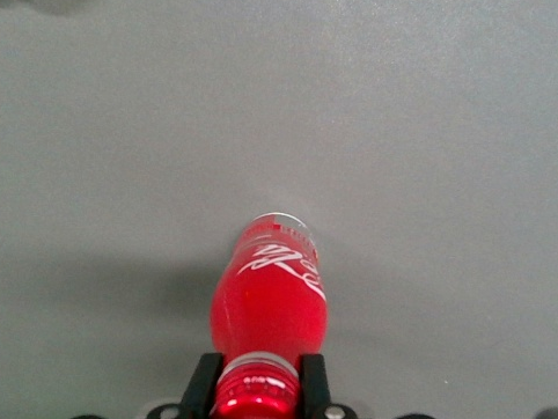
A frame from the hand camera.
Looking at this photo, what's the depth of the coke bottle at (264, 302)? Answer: 0.158 metres
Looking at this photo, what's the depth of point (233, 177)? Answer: 0.285 metres
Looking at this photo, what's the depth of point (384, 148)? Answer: 0.282 metres
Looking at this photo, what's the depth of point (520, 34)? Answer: 0.270 metres
